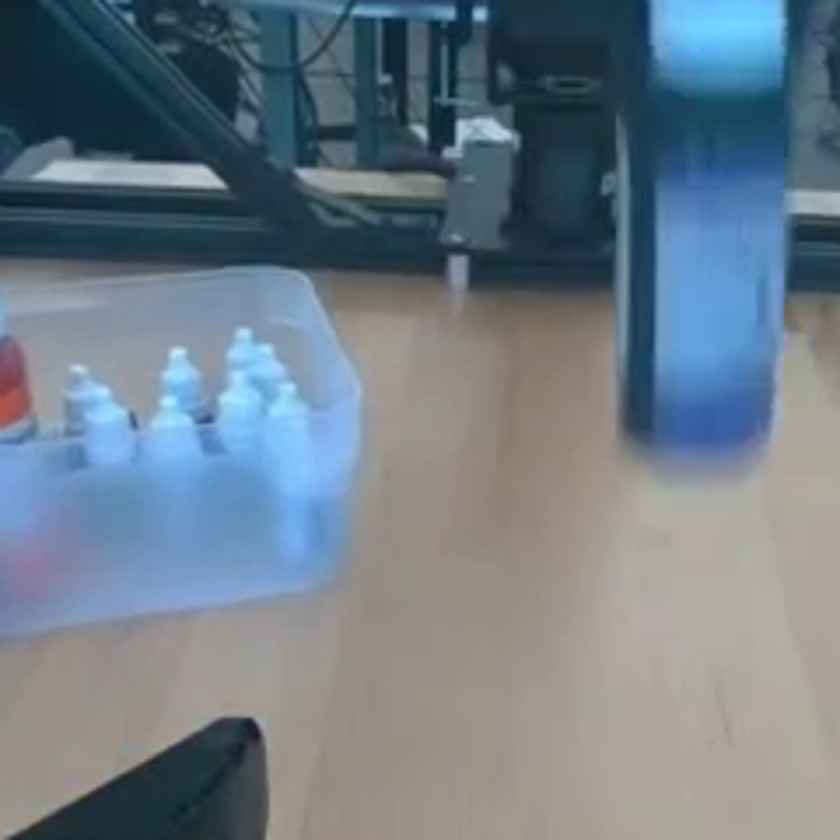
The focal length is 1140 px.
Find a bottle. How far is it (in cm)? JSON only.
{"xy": [708, 204], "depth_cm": 21.7}
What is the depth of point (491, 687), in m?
0.33
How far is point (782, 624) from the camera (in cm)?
36.3
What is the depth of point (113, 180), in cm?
70.7
